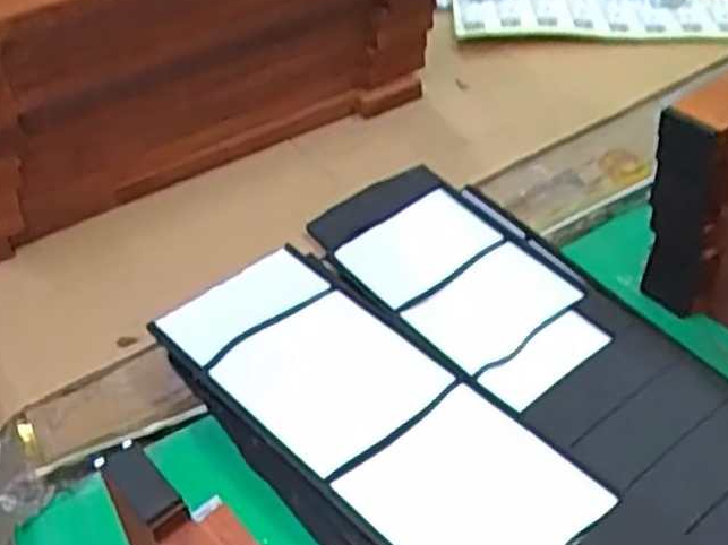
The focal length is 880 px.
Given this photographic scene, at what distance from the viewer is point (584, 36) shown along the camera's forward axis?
733 millimetres

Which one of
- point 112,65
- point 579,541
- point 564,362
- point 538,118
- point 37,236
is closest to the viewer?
point 579,541

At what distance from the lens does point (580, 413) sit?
16.94 inches

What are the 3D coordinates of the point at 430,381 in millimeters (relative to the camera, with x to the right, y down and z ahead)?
(35, 56, 452)

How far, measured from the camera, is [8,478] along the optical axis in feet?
1.423

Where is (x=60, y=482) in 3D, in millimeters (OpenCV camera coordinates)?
(-148, 103, 438)

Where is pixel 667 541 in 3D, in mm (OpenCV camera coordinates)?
(129, 114, 370)

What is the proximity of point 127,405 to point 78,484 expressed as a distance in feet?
0.182

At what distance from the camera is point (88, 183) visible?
58.2 centimetres

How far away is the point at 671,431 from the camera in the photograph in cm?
41.6

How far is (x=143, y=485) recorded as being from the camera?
1.106 ft

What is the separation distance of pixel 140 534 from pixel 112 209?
28.7cm

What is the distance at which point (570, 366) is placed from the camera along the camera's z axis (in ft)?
1.500

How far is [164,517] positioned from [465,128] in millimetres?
425

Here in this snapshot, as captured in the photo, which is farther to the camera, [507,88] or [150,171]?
[507,88]

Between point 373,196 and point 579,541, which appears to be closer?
point 579,541

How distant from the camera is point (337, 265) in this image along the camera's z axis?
0.537m

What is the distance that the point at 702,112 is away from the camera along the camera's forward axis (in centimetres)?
42.6

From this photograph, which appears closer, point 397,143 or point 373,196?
point 373,196

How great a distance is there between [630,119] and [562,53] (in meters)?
0.108

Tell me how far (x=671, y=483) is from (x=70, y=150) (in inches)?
15.81

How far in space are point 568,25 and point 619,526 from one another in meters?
0.482

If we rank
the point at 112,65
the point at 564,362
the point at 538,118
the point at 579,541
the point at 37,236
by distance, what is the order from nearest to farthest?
the point at 579,541 < the point at 564,362 < the point at 112,65 < the point at 37,236 < the point at 538,118
